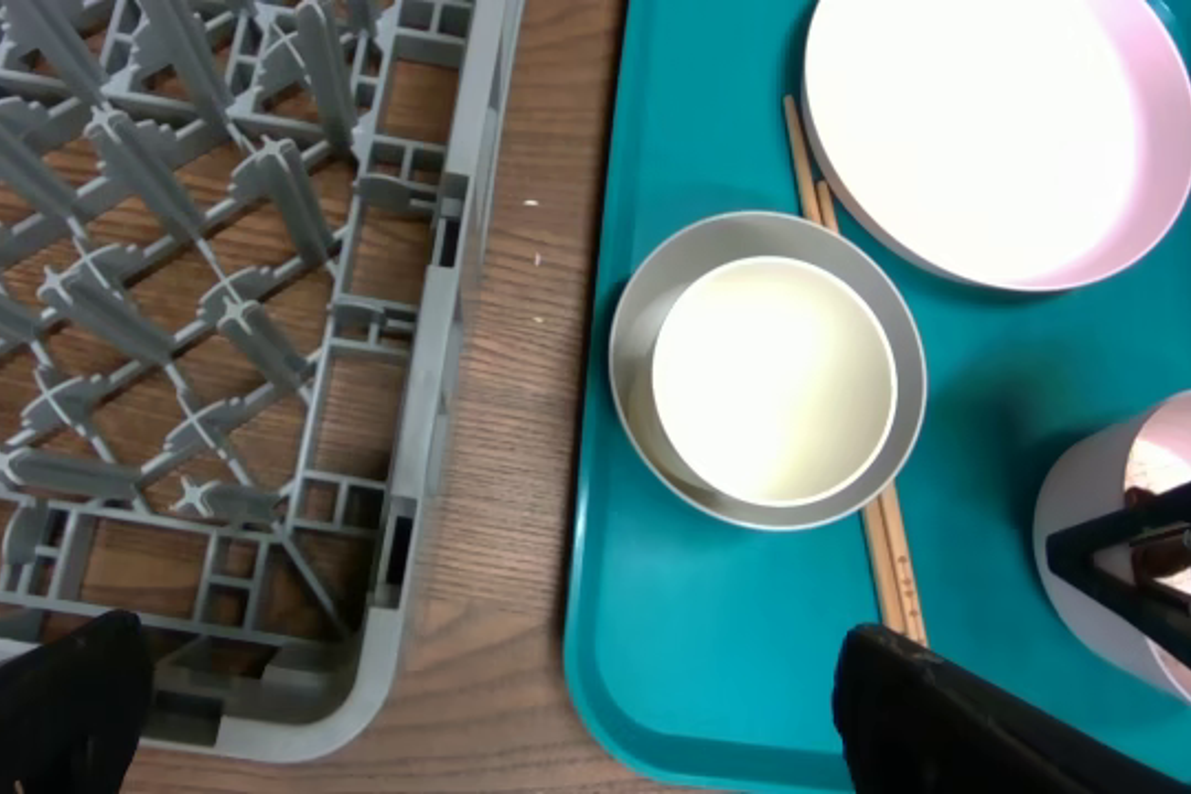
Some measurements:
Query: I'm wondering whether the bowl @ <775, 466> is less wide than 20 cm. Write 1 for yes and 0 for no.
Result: 1
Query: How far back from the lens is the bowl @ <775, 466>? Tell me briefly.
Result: 21.6 cm, roughly.
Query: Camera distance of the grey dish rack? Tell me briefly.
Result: Depth: 28.8 cm.
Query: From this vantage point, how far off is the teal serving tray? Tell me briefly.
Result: About 29.3 cm from the camera.
